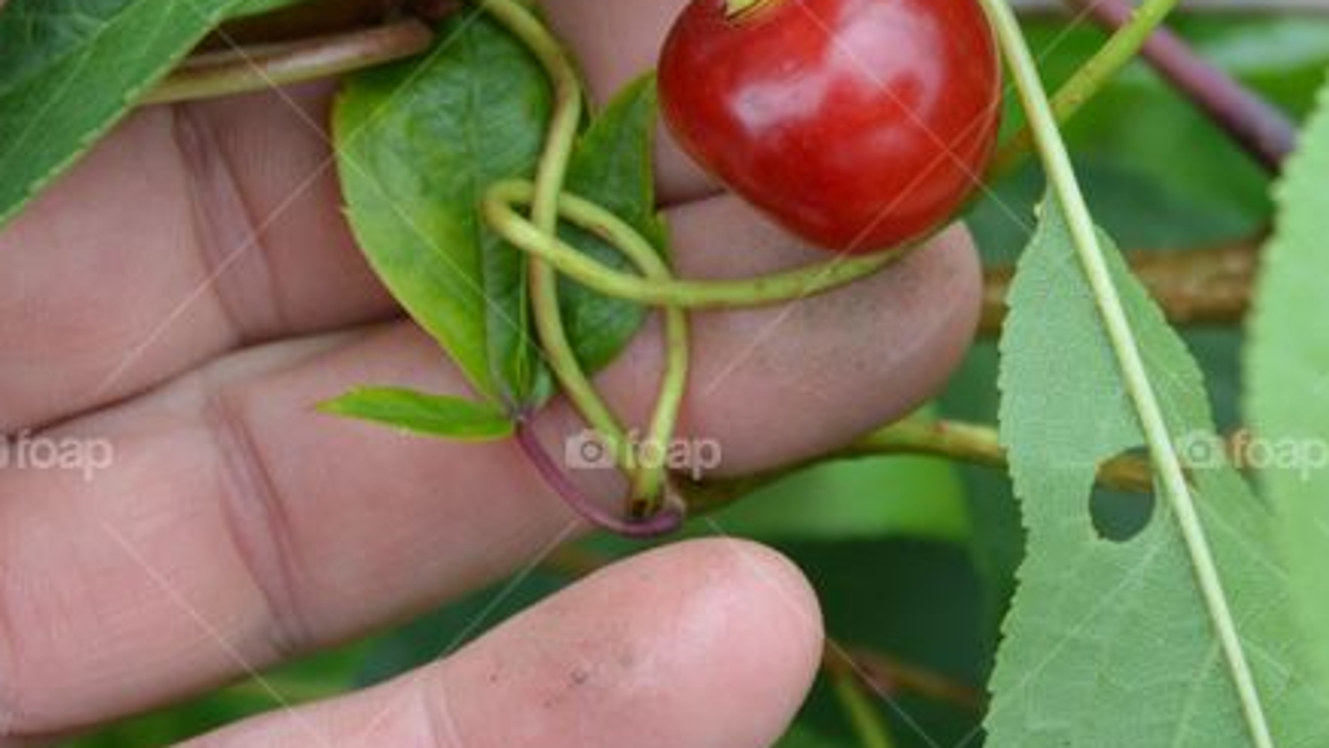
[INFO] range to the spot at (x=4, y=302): 10.4 inches
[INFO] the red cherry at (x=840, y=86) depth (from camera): 9.1 inches
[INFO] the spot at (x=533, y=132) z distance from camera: 9.9 inches
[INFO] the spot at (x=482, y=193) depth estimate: 9.8 inches
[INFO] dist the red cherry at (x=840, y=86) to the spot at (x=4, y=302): 2.6 inches
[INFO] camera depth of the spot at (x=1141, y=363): 9.3 inches
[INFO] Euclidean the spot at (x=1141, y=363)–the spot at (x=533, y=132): 1.7 inches
